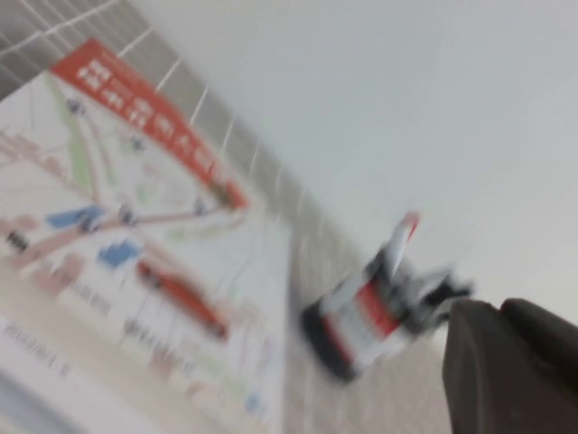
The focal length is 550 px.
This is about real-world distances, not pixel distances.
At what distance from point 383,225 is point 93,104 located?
0.588 metres

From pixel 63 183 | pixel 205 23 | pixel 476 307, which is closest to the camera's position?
pixel 476 307

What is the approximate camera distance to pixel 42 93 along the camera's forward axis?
0.288 metres

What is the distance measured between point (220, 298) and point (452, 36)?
0.552m

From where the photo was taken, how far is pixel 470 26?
692 mm

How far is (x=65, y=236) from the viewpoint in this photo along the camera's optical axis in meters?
0.229

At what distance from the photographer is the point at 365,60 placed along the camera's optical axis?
0.725 meters

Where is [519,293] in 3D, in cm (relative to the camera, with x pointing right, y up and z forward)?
(37.9, -11.1, 88.5)

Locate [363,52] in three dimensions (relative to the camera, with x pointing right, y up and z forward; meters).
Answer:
(0.105, 0.225, 0.721)

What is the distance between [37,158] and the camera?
0.814ft

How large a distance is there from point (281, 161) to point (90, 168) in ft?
1.756

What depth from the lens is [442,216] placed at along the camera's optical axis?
0.830 meters

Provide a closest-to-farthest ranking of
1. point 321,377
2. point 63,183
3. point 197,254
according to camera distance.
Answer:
point 63,183, point 197,254, point 321,377

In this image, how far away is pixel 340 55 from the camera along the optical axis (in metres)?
0.725

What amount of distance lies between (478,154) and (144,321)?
0.654 m

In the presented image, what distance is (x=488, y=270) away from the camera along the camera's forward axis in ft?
2.854

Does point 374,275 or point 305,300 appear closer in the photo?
point 374,275

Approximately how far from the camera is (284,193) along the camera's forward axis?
73.5cm

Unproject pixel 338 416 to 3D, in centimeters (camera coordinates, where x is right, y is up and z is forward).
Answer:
(4.7, -16.5, 47.3)

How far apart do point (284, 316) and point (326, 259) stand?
0.332m

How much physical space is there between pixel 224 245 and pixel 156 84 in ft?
1.081

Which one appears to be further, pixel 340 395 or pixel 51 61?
pixel 340 395

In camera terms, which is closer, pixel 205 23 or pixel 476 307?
pixel 476 307
